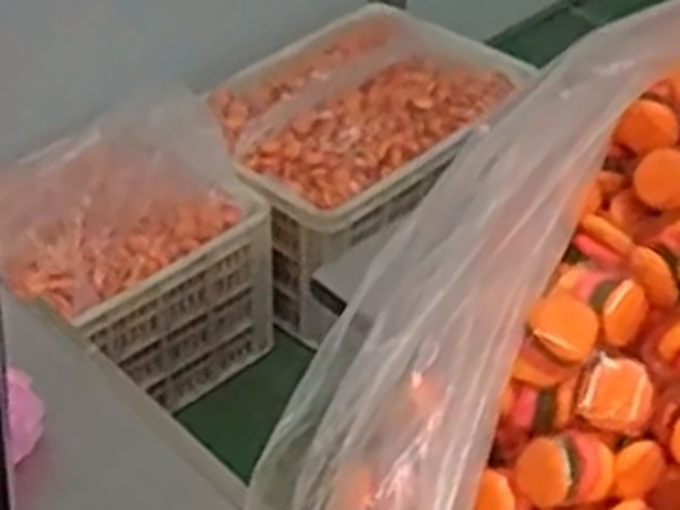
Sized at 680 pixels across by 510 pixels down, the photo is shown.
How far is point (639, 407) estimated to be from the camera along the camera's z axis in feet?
1.62

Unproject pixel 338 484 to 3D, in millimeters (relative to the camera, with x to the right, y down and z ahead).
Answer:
(-1, 96, 500)

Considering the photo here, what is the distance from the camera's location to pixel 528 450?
19.33 inches

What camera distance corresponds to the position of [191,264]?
60.13 inches

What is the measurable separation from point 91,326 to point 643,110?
1040 millimetres

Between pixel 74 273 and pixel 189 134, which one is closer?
pixel 74 273

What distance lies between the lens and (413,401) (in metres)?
0.50

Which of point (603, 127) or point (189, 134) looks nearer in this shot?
point (603, 127)

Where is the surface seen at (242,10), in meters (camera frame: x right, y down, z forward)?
(-0.166, -0.413, 2.012)

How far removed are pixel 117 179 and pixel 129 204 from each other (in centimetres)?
3.7

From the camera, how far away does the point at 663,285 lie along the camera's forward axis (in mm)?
517

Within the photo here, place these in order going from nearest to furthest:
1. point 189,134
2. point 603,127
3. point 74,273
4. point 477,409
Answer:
point 477,409, point 603,127, point 74,273, point 189,134

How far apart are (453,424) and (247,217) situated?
1103mm

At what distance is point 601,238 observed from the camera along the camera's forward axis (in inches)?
21.13

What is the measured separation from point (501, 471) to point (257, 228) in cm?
109.3

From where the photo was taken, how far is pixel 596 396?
0.49m

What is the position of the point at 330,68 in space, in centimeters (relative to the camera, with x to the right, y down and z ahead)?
(-1.6, -27.8, 179.5)

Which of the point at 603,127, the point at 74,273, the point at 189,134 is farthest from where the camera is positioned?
the point at 189,134

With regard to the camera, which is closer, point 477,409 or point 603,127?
point 477,409

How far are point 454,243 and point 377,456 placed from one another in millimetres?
97

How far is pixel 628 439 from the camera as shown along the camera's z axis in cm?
50.3

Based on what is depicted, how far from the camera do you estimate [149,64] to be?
194.8 cm
